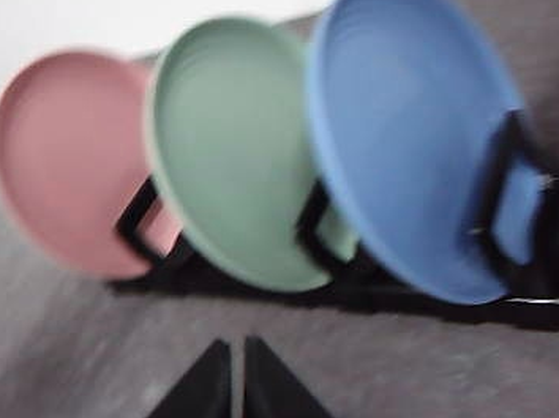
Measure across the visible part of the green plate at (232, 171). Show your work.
True size ≈ 18.0 cm
Edges: (217, 20), (244, 280)
Size in the image = sqrt((244 - 217)^2 + (280 - 20)^2) = 261 px
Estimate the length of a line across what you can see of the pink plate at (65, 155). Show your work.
True size ≈ 18.0 cm
Edges: (67, 52), (67, 265)
Size in the image = 265 - 52 = 213 px
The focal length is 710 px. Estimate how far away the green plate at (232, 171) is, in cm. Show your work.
Distance = focal length * true size / size in the image = 710 * 18.0 / 261 = 49.0 cm
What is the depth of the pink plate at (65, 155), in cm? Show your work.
Distance = focal length * true size / size in the image = 710 * 18.0 / 213 = 60.0 cm
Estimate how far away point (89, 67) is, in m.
0.608
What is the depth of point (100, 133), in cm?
61.8
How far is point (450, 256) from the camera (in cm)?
41.3
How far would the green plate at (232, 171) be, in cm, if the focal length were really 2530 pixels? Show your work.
Distance = focal length * true size / size in the image = 2530 * 18.0 / 261 = 174.5 cm
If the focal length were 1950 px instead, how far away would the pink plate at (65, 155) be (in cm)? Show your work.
Distance = focal length * true size / size in the image = 1950 * 18.0 / 213 = 164.8 cm
